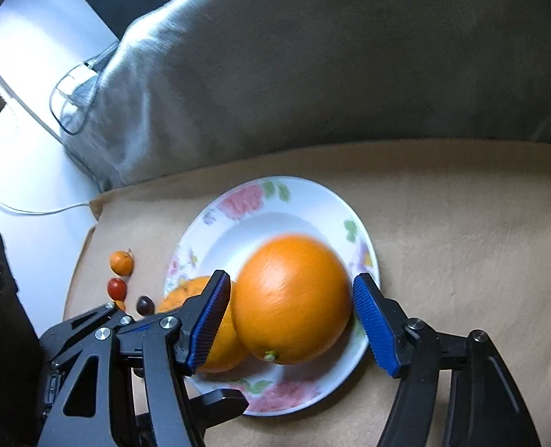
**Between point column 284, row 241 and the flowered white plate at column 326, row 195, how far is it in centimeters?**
It's about 5.3 cm.

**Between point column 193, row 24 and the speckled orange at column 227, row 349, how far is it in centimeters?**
It's about 21.0 cm.

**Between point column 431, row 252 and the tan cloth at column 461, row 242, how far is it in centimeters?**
It's about 2.4 cm.

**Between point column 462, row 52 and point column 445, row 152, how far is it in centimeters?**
It's about 8.3 cm.

